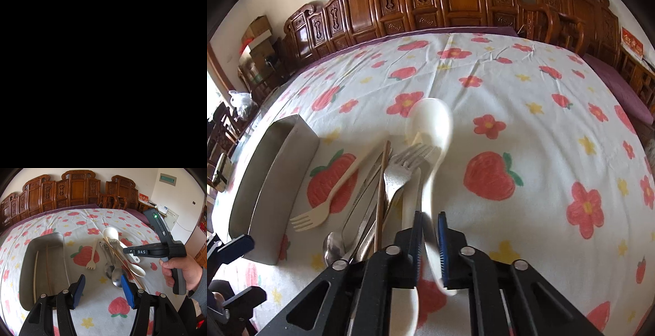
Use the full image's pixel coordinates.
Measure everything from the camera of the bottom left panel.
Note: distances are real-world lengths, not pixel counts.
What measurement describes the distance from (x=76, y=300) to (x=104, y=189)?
4.797ft

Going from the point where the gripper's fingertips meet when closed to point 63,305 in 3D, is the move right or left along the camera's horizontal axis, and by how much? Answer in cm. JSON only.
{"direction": "left", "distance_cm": 3.6}

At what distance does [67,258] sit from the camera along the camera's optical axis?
0.214m

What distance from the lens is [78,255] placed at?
0.748ft

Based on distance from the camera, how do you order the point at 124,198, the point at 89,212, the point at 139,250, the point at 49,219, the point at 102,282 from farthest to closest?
the point at 124,198, the point at 89,212, the point at 49,219, the point at 102,282, the point at 139,250

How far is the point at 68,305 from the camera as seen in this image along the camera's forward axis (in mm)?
63

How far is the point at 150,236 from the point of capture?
15.40 inches

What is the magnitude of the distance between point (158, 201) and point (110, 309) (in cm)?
213.5

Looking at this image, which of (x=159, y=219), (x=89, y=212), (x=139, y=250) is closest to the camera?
(x=159, y=219)

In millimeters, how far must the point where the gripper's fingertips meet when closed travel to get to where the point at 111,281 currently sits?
68

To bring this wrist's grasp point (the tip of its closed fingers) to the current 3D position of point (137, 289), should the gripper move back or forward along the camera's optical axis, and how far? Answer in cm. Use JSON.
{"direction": "back", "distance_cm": 5.2}

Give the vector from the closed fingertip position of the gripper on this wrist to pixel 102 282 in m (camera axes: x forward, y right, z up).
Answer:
(0.053, -0.001, -0.030)

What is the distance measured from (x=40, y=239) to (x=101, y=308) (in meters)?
0.258

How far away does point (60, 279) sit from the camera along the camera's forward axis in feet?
0.559

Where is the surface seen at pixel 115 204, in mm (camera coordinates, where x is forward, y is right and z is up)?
(664, 122, 520)

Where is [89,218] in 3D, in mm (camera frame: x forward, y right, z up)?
(410, -80, 210)

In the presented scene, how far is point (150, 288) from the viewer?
0.184 m

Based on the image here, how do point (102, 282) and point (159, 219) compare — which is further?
point (102, 282)

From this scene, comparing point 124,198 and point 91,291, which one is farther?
point 124,198

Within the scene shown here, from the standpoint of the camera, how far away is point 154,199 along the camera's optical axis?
50.07 inches

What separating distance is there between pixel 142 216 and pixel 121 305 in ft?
3.918

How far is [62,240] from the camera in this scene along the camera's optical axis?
8.83 inches

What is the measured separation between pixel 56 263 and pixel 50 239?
0.080 metres

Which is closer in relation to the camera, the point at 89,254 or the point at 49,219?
the point at 89,254

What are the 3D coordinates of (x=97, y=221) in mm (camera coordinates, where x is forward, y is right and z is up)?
(397, -32, 185)

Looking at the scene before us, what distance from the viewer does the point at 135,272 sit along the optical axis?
208 mm

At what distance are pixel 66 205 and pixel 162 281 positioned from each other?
131.5cm
